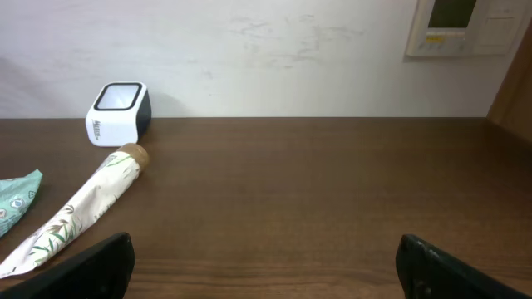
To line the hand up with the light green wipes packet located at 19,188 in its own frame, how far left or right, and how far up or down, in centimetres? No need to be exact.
Move the gripper 31 centimetres left and 11 centimetres down.
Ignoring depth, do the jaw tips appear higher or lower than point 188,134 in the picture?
In the picture, the jaw tips appear lower than point 188,134.
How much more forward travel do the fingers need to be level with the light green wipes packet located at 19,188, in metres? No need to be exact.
Around 0.21 metres forward.
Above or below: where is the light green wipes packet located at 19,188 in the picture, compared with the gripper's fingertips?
In the picture, the light green wipes packet located at 19,188 is above the gripper's fingertips.
